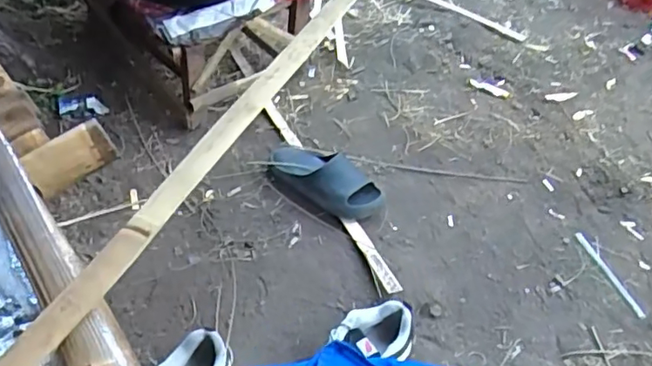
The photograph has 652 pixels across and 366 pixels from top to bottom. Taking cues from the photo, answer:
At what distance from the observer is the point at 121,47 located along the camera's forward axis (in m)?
1.61

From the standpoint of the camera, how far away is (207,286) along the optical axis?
1.19 meters

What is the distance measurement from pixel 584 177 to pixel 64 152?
1170 mm

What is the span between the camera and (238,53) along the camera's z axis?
5.752ft

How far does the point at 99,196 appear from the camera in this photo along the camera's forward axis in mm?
1364

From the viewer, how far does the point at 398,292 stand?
115.5cm

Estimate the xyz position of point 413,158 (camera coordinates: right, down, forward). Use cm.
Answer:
(21.7, -6.2, 145.4)

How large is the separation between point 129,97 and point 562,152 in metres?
1.15

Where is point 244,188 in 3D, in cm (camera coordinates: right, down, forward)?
(-19.2, 1.3, 138.4)

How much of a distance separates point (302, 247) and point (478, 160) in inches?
19.62

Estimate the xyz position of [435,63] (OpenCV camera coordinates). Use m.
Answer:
(0.315, -0.345, 1.687)

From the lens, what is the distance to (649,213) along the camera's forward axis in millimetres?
1331

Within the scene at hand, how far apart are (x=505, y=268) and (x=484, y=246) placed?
2.56 inches

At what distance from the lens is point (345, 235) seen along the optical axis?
4.176 feet

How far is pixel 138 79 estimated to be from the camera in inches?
63.02

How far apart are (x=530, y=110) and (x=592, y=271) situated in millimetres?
518

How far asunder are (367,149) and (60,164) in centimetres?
86.2

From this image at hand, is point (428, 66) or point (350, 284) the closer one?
point (350, 284)

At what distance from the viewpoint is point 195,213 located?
133.4 centimetres

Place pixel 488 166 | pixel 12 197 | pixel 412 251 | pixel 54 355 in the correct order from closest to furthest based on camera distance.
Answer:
1. pixel 54 355
2. pixel 12 197
3. pixel 412 251
4. pixel 488 166

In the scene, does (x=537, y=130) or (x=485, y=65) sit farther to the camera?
(x=485, y=65)

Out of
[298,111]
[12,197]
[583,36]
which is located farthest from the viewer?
[583,36]

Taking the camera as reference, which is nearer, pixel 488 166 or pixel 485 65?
pixel 488 166
